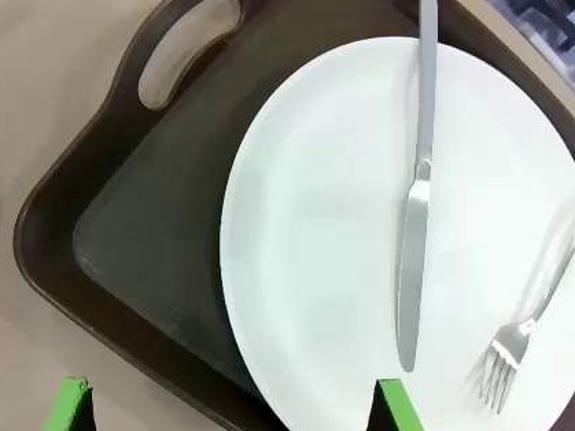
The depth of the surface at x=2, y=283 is 8.4 inches.
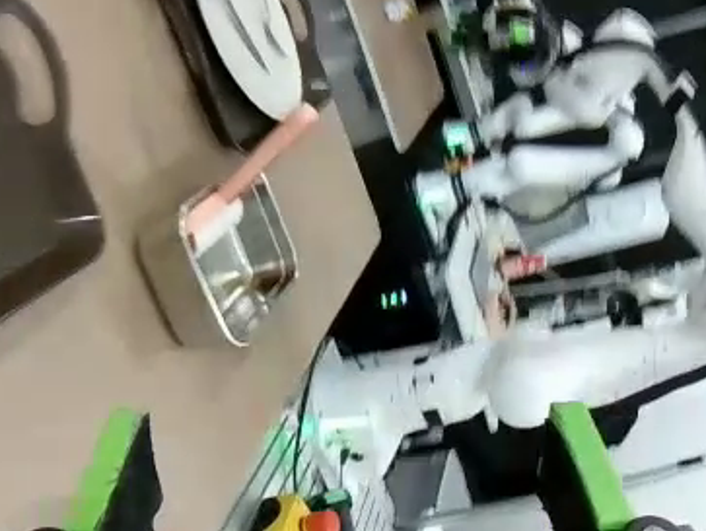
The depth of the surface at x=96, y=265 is 19.6 inches.
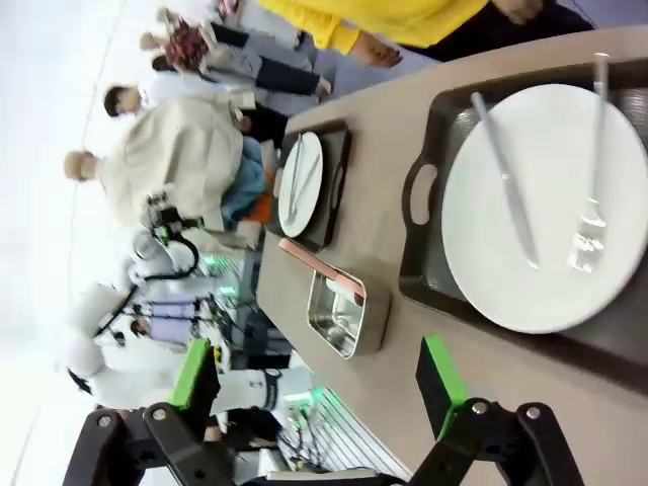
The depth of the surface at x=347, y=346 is 23.4 inches.
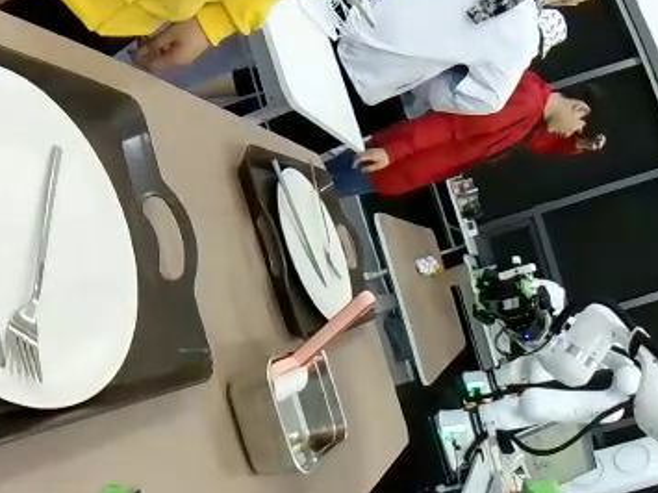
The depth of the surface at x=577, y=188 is 160.8 inches.
